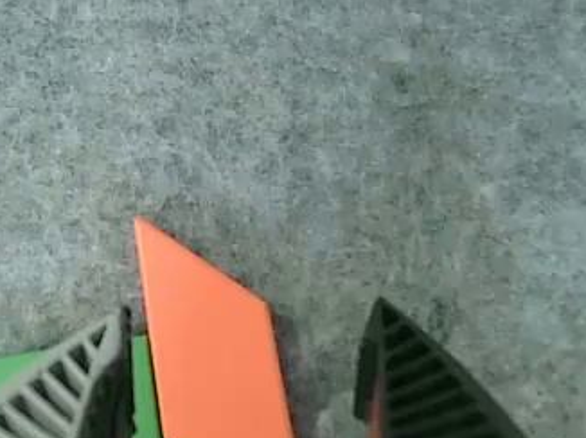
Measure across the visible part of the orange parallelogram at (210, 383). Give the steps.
Real size ≈ 2.5 cm
Edges: (156, 394), (280, 371)
Apparent size = sqrt((280 - 156)^2 + (394 - 371)^2) = 126 px
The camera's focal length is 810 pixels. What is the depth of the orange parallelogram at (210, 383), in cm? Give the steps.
Depth = focal length * real size / apparent size = 810 * 2.5 / 126 = 16.1 cm
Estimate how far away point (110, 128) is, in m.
0.188
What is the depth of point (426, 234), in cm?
18.3
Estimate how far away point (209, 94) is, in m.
0.191
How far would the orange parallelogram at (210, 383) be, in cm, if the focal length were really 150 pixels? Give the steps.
Depth = focal length * real size / apparent size = 150 * 2.5 / 126 = 3.0 cm
